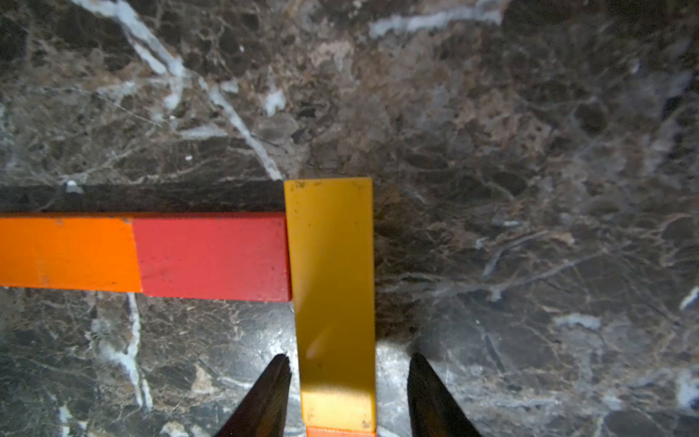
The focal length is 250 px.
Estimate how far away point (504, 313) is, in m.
0.095
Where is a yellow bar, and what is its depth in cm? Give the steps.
Position in the image: (331, 265)
Endpoints: (294, 308), (374, 307)
Apparent size = √((374 − 294)² + (308 − 307)²) = 80 px
Physical size ≈ 2.9 cm
Distance = focal length × physical size ÷ apparent size = 250 × 2.9 ÷ 80 = 9.1 cm
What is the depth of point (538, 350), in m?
0.096
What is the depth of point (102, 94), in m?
0.100
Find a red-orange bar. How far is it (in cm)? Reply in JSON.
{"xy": [212, 257], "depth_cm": 9.1}
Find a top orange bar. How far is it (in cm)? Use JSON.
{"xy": [67, 251], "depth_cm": 9.9}
